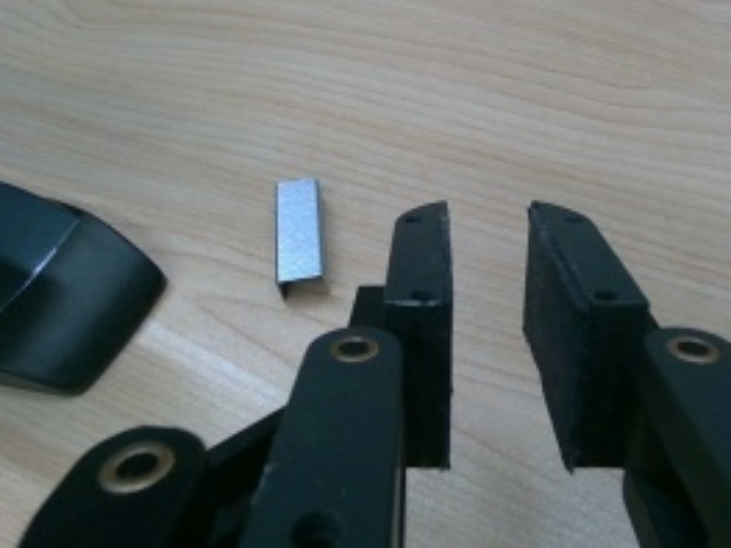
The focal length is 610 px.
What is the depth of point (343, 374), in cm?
6.5
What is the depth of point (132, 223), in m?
0.18
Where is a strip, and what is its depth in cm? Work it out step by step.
Pixel: (298, 232)
Edges: (276, 235), (321, 235)
Size in pixels = 321 - 276 = 45 px
True size ~ 1.2 cm
Depth = focal length * true size / size in pixels = 610 * 1.2 / 45 = 16.3 cm
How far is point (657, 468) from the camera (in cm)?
7.0
